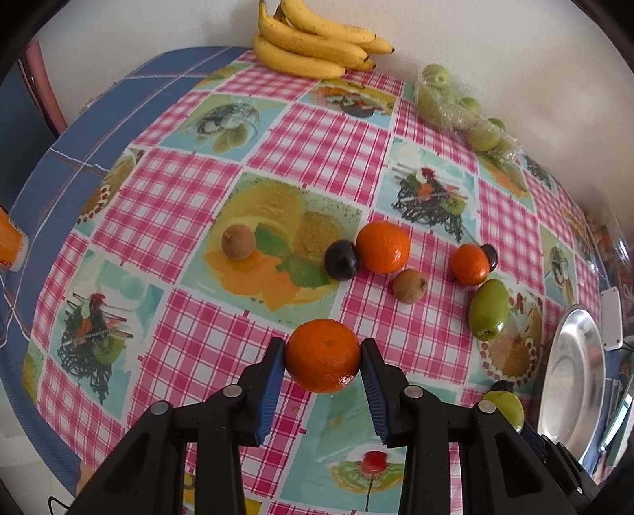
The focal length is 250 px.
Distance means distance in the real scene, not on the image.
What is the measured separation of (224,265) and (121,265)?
9.7 centimetres

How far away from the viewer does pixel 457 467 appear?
126 mm

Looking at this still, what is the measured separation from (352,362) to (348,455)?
0.308 feet

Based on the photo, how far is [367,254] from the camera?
166mm

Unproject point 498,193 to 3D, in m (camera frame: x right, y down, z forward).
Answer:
(0.233, -0.089, 0.254)

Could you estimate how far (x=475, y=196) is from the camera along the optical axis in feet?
0.795

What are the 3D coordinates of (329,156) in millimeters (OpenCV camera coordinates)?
(12, -99, 231)

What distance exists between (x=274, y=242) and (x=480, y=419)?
170 millimetres

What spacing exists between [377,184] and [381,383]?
189 millimetres

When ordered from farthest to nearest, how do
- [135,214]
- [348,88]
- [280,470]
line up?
[348,88], [135,214], [280,470]

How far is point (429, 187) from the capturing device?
0.769 ft

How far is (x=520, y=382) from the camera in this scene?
16.1 centimetres

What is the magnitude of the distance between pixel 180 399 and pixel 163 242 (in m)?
0.122

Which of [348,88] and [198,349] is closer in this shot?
[198,349]

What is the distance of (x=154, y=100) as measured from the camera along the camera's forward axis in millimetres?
260

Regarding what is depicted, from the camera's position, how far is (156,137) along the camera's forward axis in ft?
0.736

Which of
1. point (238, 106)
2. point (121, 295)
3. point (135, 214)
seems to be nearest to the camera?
point (121, 295)

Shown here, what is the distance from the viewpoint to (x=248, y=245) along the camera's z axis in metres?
0.168

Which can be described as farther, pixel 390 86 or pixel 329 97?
pixel 390 86

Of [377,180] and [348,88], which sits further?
[348,88]

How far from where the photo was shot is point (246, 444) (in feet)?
0.188

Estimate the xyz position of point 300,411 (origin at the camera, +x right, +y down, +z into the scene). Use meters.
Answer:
(-0.011, 0.100, 0.140)

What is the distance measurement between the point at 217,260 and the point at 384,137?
21.9 centimetres
